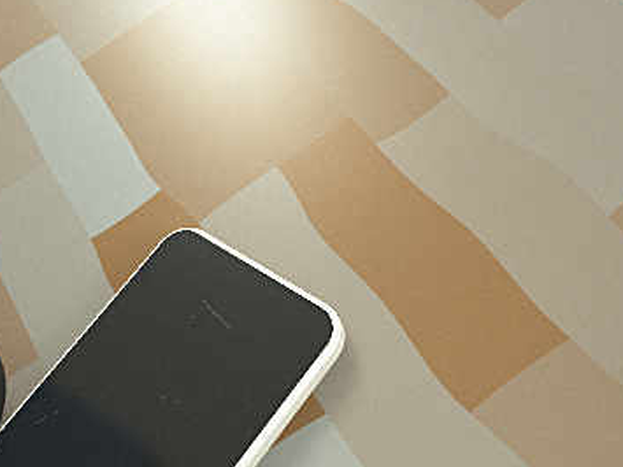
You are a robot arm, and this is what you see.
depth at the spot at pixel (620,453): 19.5 centimetres.
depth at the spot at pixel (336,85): 29.0 centimetres.
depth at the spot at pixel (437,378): 21.9 centimetres.
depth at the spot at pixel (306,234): 25.8 centimetres.
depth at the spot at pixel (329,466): 21.3 centimetres.
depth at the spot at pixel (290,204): 26.6 centimetres.
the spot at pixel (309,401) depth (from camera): 22.6 centimetres.
